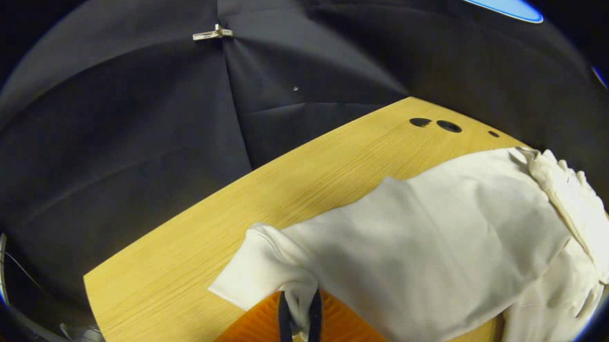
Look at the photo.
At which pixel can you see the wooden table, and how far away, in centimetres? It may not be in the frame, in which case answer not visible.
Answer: (x=172, y=270), 15 centimeters
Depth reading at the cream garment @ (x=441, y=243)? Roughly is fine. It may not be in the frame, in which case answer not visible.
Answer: 16 centimeters.
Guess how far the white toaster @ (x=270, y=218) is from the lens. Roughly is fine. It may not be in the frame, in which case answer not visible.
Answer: not visible
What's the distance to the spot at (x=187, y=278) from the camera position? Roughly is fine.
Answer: 14 centimeters.
